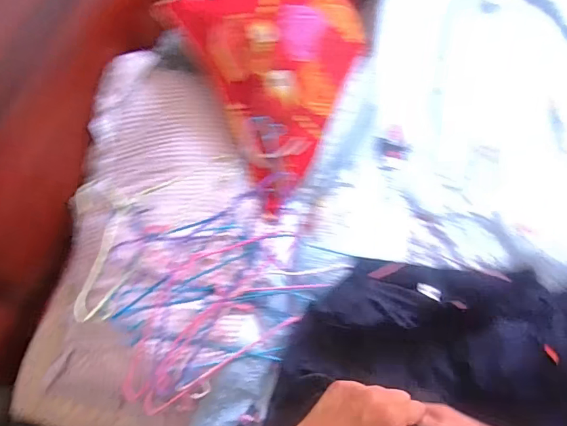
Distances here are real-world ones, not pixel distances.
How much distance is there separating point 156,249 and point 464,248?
609mm

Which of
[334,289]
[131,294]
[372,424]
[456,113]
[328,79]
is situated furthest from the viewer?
[456,113]

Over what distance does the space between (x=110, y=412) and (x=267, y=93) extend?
0.659m

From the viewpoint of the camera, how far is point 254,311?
83.1 cm

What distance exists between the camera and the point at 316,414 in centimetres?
42.7

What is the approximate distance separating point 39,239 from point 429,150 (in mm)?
826

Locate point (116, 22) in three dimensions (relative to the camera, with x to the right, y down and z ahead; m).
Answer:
(-0.330, -0.376, 0.920)

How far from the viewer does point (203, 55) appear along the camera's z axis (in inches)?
35.00

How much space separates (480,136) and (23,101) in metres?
0.895

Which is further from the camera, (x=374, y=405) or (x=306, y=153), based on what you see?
(x=306, y=153)

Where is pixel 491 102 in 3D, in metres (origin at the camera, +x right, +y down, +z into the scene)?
(0.454, -0.241, 1.051)

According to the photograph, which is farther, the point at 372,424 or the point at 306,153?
the point at 306,153

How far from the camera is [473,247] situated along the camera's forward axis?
3.120 feet

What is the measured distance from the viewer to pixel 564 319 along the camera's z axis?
33.40 inches

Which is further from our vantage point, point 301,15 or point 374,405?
point 301,15

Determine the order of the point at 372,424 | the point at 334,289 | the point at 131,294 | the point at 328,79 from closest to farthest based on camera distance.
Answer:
1. the point at 372,424
2. the point at 131,294
3. the point at 334,289
4. the point at 328,79

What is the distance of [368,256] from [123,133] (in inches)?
21.16

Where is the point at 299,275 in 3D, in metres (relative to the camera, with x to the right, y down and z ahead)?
(0.030, 0.119, 0.877)

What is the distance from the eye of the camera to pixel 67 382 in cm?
79.6

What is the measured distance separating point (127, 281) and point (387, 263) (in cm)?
49.4

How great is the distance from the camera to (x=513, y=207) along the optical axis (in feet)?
3.202

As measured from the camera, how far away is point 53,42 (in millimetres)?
794

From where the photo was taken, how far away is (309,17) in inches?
36.55
